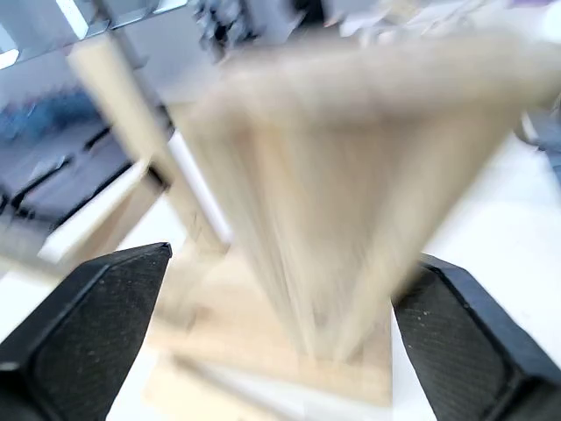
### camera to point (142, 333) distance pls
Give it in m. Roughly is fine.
0.09 m

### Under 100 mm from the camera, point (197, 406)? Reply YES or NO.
NO

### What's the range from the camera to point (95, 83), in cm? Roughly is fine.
16 cm

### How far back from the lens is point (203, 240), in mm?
275 mm

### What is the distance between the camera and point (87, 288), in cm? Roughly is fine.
7 cm

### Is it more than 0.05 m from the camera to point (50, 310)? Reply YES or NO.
YES

